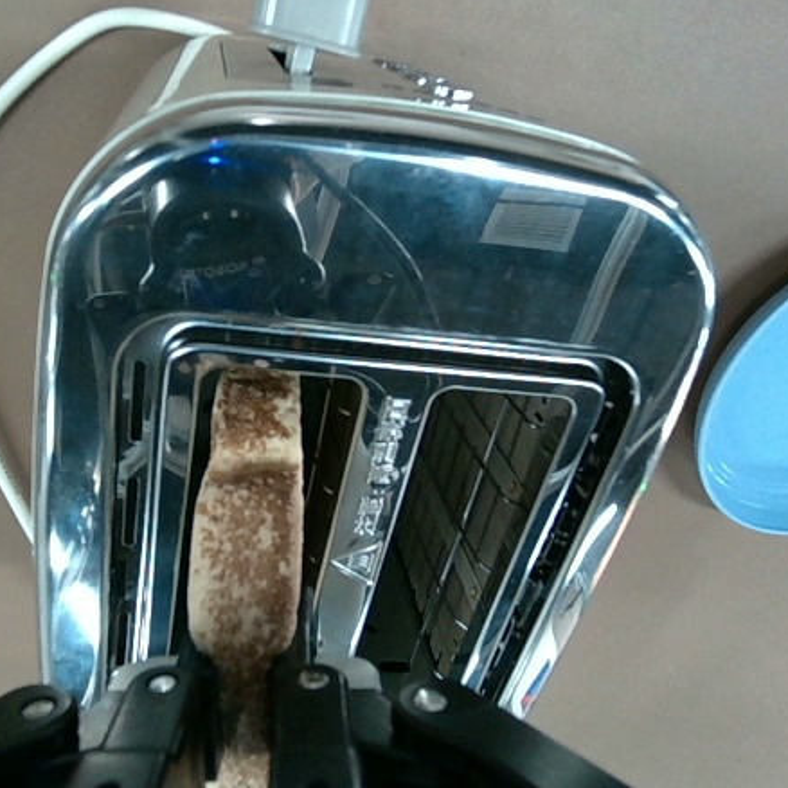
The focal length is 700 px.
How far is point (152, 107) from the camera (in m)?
0.140
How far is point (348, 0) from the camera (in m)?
0.163
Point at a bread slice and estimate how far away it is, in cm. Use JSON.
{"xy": [250, 537], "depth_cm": 12.7}
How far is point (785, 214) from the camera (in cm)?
35.1
